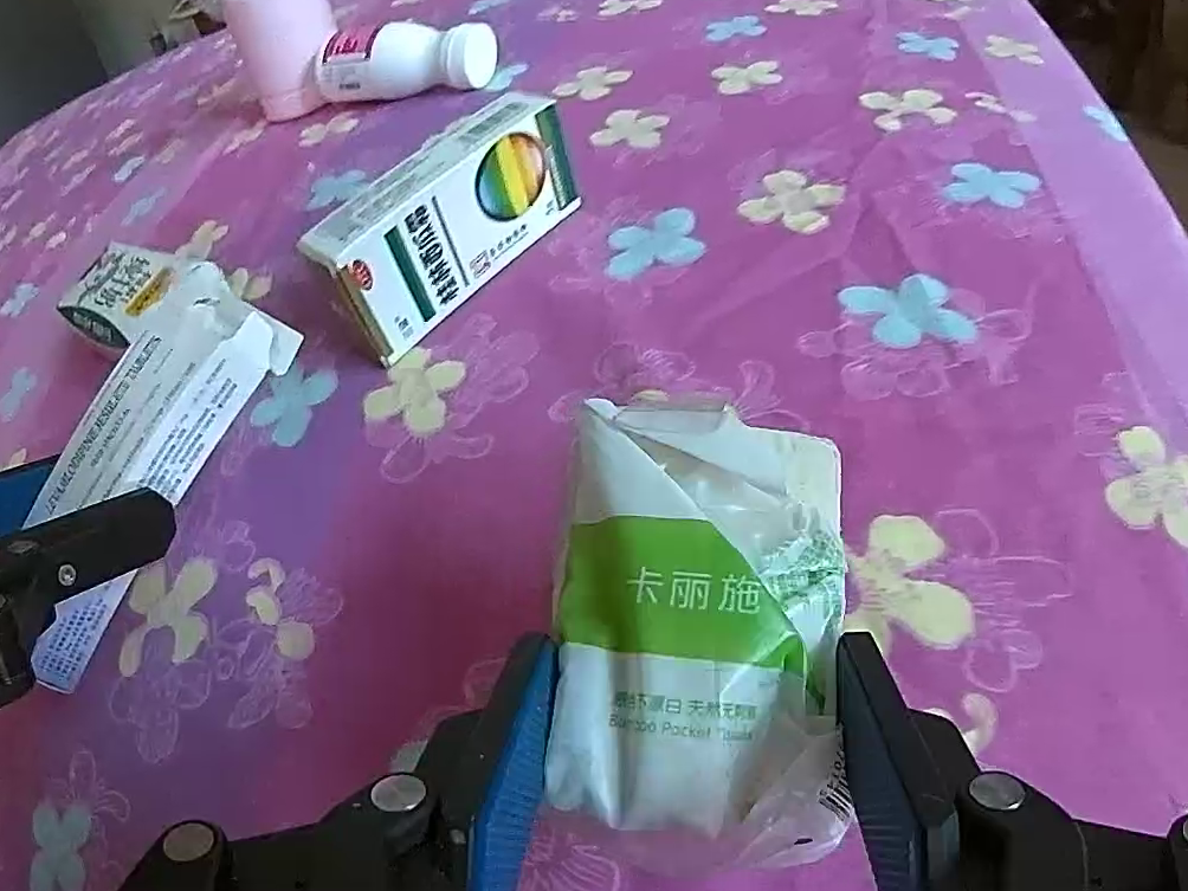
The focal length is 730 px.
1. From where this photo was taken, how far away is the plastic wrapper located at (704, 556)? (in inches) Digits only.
4.5
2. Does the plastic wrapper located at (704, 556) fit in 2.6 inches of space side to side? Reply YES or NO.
YES
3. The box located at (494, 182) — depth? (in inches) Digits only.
9.3
